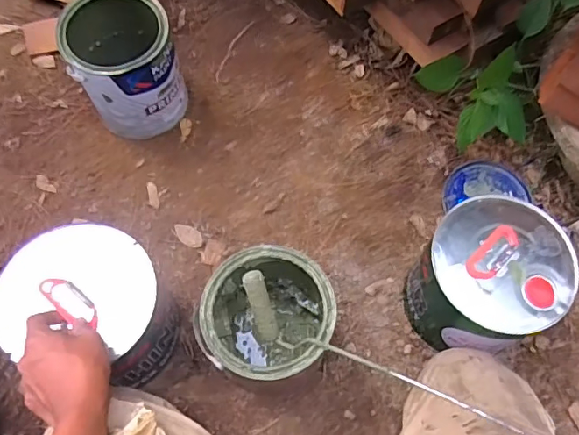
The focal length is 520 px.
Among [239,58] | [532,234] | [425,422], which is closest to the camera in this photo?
[425,422]

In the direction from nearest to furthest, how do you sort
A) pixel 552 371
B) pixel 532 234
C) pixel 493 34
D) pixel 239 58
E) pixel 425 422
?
1. pixel 425 422
2. pixel 532 234
3. pixel 552 371
4. pixel 493 34
5. pixel 239 58

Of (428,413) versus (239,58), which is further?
(239,58)

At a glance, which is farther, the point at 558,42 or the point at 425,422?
the point at 558,42

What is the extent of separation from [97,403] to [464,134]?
2.317ft

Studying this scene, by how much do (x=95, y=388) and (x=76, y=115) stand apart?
2.206ft

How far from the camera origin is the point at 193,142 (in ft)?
3.28

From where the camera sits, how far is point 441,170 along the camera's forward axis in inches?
38.72

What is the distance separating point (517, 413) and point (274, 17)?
89.9 cm

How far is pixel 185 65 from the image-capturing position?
107.3cm

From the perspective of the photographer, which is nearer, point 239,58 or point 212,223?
point 212,223

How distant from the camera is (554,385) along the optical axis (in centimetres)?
82.9

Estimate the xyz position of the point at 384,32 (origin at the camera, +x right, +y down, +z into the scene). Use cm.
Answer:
(19.6, -38.4, 107.0)

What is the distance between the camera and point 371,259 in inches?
35.59

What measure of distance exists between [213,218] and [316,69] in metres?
0.38

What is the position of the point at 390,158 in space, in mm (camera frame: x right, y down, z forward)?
(195, -114, 997)

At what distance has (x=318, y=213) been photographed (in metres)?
0.94

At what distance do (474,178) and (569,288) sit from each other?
13.17 inches

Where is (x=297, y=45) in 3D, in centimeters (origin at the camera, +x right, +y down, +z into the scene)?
(1.7, -36.2, 109.2)

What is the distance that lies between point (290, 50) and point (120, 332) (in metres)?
0.70

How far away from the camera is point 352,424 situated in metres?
0.79

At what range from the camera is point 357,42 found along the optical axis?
42.81 inches

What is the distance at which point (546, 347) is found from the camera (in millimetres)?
842
